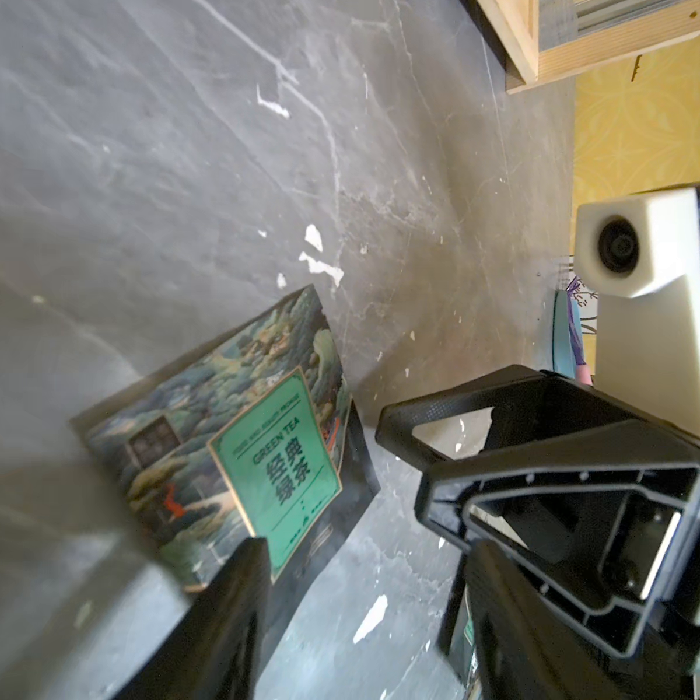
[request] The green label at 272,455 is the target. How far do I shift sideways and vertically to align? Tell me briefly.
[reply] 28 millimeters left and 2 millimeters up, then it's aligned.
[request] What's the forward offset of the green label at 272,455 from the fingertips along the tool axis? Tell me briefly.
[reply] 32 millimeters forward.
